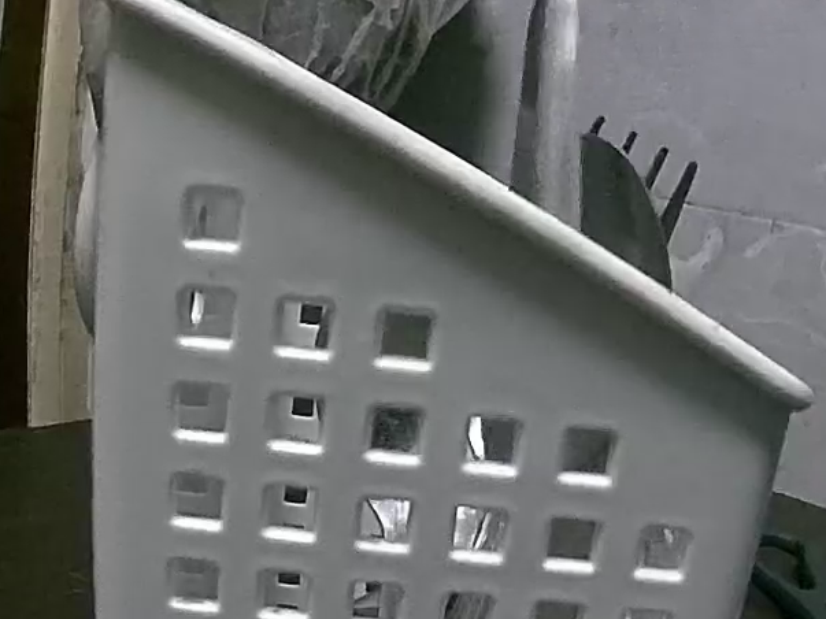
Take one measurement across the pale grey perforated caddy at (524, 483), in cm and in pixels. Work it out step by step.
Actual size ≈ 6.7 cm
Endpoints: (94, 477), (768, 487)
Size in pixels = √((768 - 94)² + (487 - 477)²) = 674 px
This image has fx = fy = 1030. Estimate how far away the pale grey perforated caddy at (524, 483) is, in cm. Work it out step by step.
Distance from the camera = focal length · actual size / size in pixels = 1030 · 6.7 / 674 = 10.2 cm
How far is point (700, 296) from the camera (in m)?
0.543
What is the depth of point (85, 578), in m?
0.350
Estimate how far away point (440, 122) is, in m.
0.650
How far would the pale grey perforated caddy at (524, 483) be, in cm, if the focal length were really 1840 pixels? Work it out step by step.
Distance from the camera = focal length · actual size / size in pixels = 1840 · 6.7 / 674 = 18.3 cm
